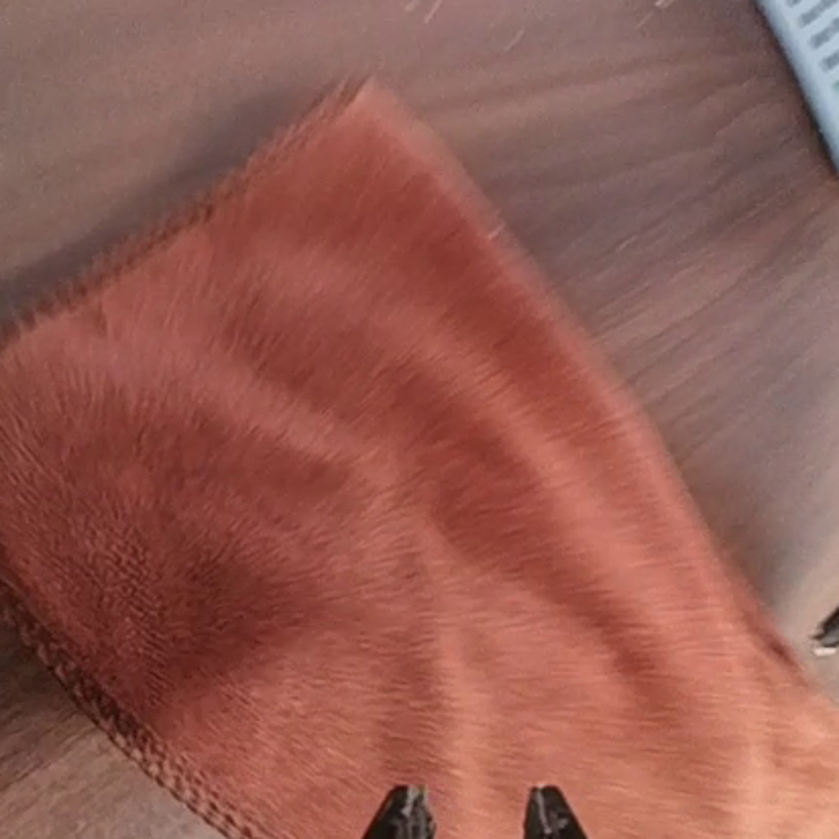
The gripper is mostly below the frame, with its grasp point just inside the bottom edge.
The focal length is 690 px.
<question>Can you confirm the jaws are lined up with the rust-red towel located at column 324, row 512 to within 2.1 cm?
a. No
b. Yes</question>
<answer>a. No</answer>
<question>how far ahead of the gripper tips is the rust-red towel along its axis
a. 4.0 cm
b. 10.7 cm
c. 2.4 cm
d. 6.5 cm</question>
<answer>d. 6.5 cm</answer>
